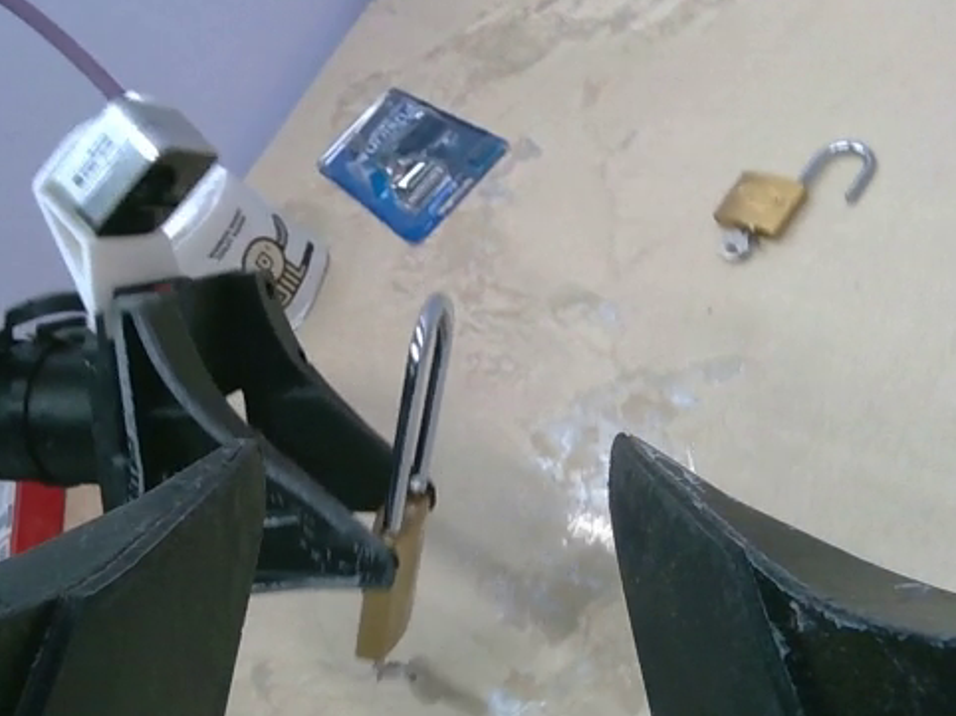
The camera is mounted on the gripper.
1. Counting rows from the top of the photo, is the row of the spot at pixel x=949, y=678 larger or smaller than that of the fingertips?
larger
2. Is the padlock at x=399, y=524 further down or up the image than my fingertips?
down
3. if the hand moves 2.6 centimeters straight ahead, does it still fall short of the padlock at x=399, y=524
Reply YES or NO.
YES
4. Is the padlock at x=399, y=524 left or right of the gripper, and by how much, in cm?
left: 1.3 centimeters
